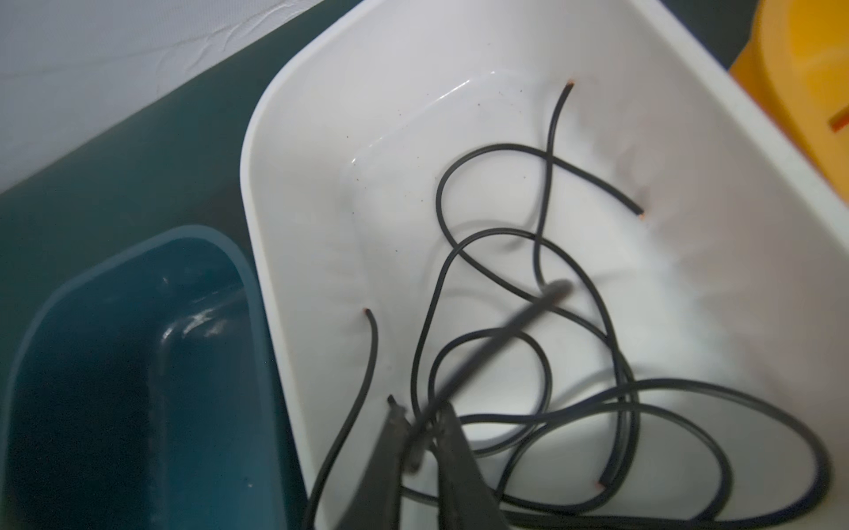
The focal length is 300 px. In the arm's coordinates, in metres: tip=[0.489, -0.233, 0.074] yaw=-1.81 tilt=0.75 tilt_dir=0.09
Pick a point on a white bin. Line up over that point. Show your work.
White bin: pixel (422, 81)
Spot straight below the gripper: (415, 427)
Gap right in the image ≈ -0.005 m, ignoring height (the point only appears right of the landing spot because of the viewpoint)
Gap up in the image ≈ 0.152 m
Image right, in the arm's axes = (cos(yaw), sin(yaw)) = (cos(-1.81), sin(-1.81)) = (-0.237, -0.972)
Image up, in the arm's axes = (-sin(yaw), cos(yaw)) = (0.972, -0.237)
Move = gap right · image right + gap up · image up = -0.005 · (-0.237, -0.972) + 0.152 · (0.972, -0.237) = (0.149, -0.031) m
New position = tip + move = (0.489, -0.233) + (0.149, -0.031) = (0.638, -0.264) m
Distance to move = √(0.149² + (-0.031)²) = 0.152 m
Lined up before the move (within 0.02 m)? 0.152 ≥ 0.02, so no
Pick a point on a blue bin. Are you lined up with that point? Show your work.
Blue bin: pixel (146, 433)
Spot straight below the gripper: (415, 427)
Gap right in the image ≈ -0.199 m
Gap up in the image ≈ -0.033 m
Image right, in the arm's axes = (cos(yaw), sin(yaw)) = (cos(-1.81), sin(-1.81)) = (-0.237, -0.972)
Image up, in the arm's axes = (-sin(yaw), cos(yaw)) = (0.972, -0.237)
Move = gap right · image right + gap up · image up = -0.199 · (-0.237, -0.972) + (-0.033) · (0.972, -0.237) = (0.015, 0.201) m
New position = tip + move = (0.489, -0.233) + (0.015, 0.201) = (0.504, -0.032) m
Distance to move = √(0.015² + 0.201²) = 0.202 m
Lined up (within 0.02 m)? 0.202 ≥ 0.02, so no
